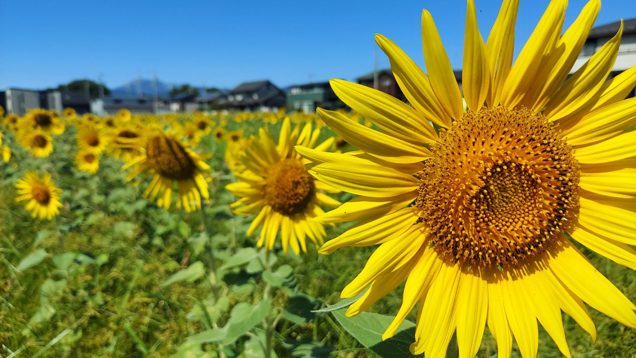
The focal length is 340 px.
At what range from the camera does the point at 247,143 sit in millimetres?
2775

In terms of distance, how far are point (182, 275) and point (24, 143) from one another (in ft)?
21.0

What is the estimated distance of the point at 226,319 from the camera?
3219 millimetres

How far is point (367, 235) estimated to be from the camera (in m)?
1.10

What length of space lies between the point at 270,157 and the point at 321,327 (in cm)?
160

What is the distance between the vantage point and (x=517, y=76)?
1115 mm

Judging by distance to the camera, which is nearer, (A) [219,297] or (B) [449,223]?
(B) [449,223]

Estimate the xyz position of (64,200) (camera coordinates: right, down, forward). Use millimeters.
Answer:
(-4202, 355, 5578)

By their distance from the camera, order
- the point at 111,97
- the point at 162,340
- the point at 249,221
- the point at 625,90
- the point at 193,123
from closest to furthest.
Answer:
the point at 625,90 → the point at 162,340 → the point at 249,221 → the point at 193,123 → the point at 111,97

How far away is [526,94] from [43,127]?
30.2ft

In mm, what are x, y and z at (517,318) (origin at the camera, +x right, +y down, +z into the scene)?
(666, 465, 1123)

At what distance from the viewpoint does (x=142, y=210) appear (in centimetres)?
556

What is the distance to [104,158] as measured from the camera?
28.0ft

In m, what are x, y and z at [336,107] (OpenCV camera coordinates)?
(1.40, -5.37, 25.17)

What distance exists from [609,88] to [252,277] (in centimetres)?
238

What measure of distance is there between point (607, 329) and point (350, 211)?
2442mm

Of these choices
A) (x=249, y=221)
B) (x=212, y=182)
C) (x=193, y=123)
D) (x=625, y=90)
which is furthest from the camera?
(x=193, y=123)

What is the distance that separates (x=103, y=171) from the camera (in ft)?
23.8

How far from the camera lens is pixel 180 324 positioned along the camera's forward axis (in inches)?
121

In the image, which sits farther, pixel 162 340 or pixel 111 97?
pixel 111 97

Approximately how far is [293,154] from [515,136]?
158 cm

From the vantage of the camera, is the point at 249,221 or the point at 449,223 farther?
the point at 249,221

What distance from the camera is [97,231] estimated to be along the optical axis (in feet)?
17.0
